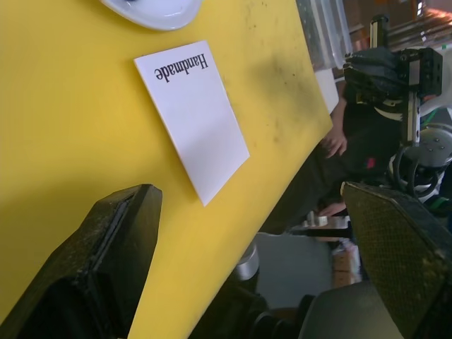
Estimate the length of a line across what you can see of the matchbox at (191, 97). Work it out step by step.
Actual size: about 8.6 cm
Opposite edges: (169, 49), (229, 177)
Size in pixels = sqrt((229 - 169)^2 + (177 - 49)^2) = 141 px
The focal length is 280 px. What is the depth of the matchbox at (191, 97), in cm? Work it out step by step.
Depth = focal length * actual size / size in pixels = 280 * 8.6 / 141 = 17.1 cm
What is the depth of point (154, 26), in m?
0.137
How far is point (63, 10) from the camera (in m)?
0.112
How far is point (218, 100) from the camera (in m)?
0.190
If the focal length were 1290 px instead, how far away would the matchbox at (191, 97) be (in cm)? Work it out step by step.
Depth = focal length * actual size / size in pixels = 1290 * 8.6 / 141 = 78.7 cm
